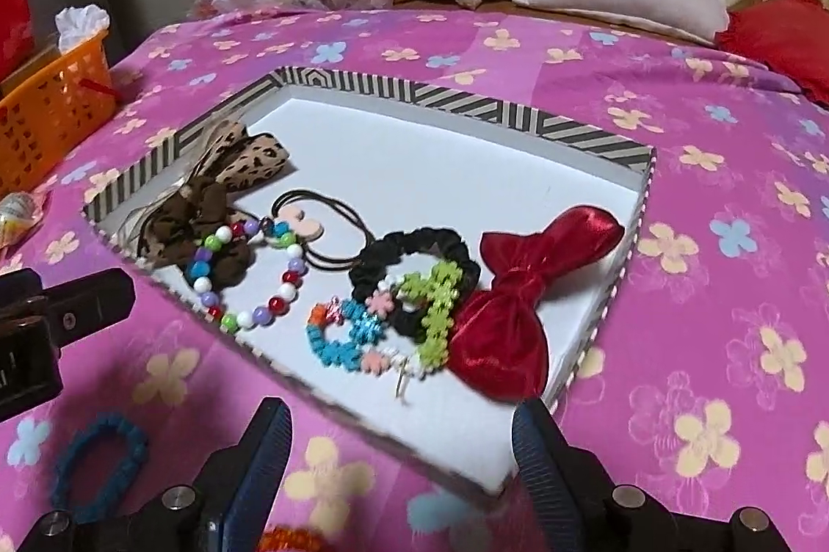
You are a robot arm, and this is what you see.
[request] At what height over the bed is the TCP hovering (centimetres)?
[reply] Around 5.8 cm
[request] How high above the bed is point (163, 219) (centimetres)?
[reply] Around 3.2 cm
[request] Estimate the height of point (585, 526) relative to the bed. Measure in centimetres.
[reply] Around 9.7 cm
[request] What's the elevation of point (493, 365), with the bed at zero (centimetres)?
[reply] Around 1.9 cm
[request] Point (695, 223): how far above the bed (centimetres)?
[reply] Around 0.0 cm
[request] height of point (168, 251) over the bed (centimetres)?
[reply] Around 2.0 cm
